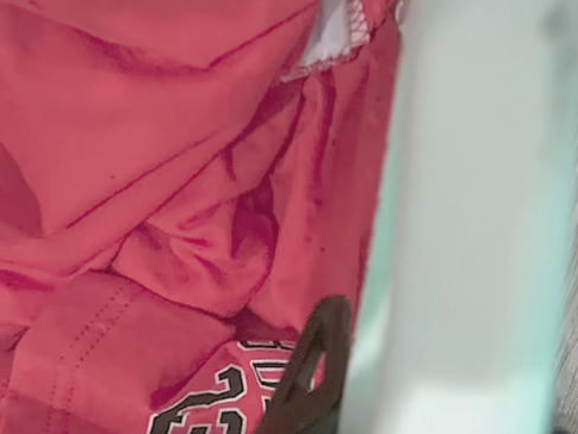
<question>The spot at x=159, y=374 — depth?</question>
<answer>0.188 m from the camera.</answer>
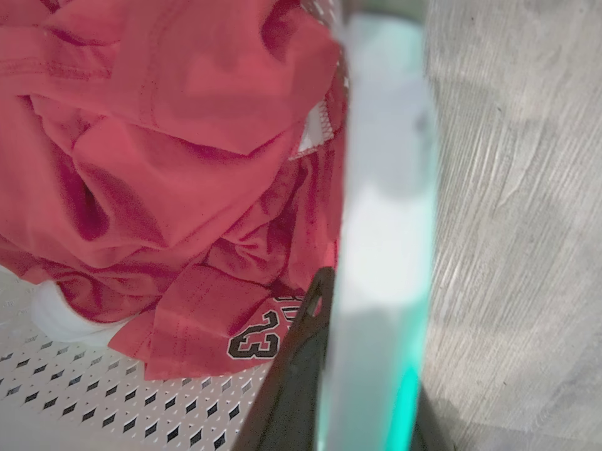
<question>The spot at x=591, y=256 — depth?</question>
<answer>0.231 m from the camera.</answer>
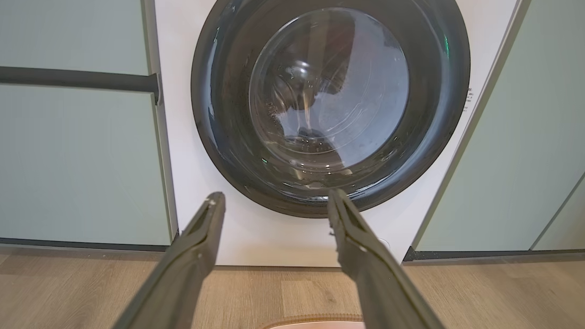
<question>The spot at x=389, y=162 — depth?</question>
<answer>0.544 m from the camera.</answer>
